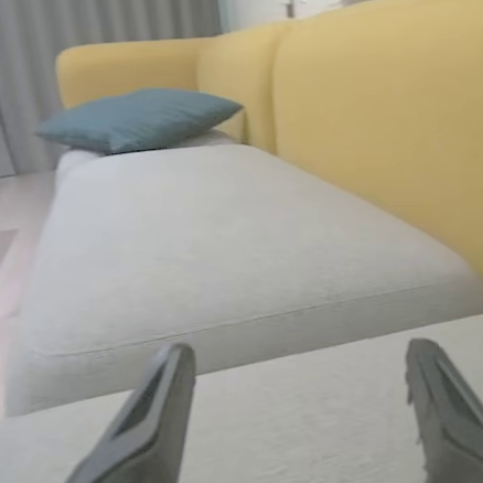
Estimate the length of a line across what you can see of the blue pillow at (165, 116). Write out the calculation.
Actual size ~ 64.4 cm
Opposite edges: (36, 132), (241, 108)
Size in pixels = sqrt((241 - 36)**2 + (132 - 108)**2) = 206 px
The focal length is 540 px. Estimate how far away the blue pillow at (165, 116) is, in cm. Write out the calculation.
Distance = focal length * actual size / size in pixels = 540 * 64.4 / 206 = 168.8 cm
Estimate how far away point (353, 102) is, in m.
1.024
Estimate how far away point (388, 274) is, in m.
0.628
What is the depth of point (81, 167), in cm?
135.6
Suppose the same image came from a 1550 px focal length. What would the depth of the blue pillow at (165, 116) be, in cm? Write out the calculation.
Distance = focal length * actual size / size in pixels = 1550 * 64.4 / 206 = 484.6 cm
